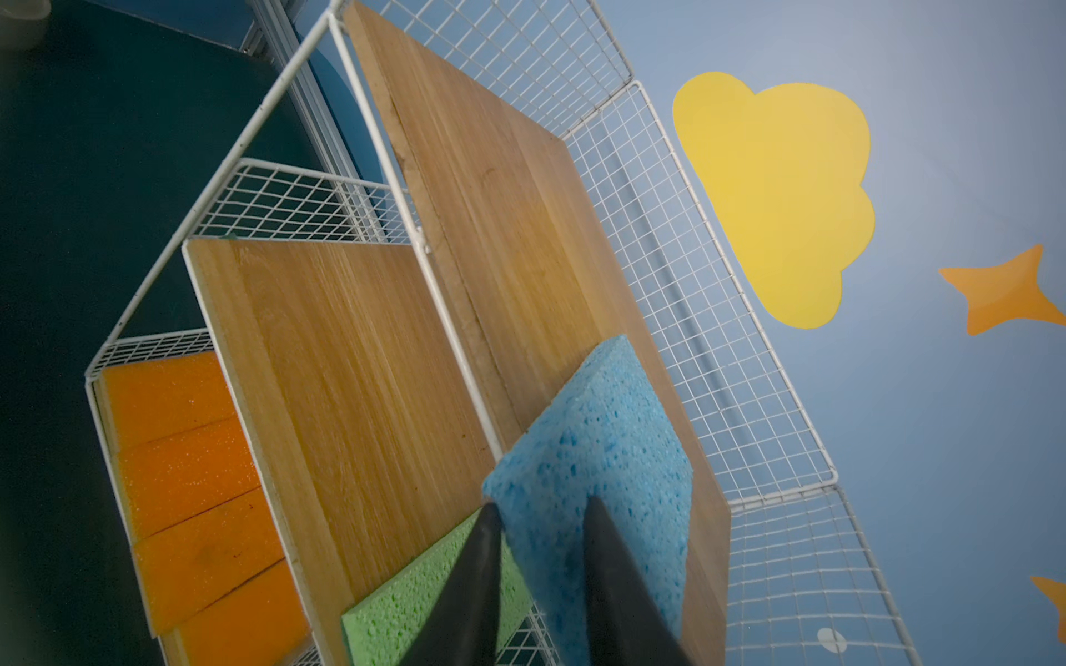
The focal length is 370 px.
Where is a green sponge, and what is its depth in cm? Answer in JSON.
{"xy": [383, 622], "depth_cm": 19.3}
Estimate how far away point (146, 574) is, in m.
0.29
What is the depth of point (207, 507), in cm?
33.2
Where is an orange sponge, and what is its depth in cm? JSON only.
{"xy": [190, 470], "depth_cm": 33.4}
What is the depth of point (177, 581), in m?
0.30
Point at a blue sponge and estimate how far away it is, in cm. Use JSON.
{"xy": [601, 445], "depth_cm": 12.4}
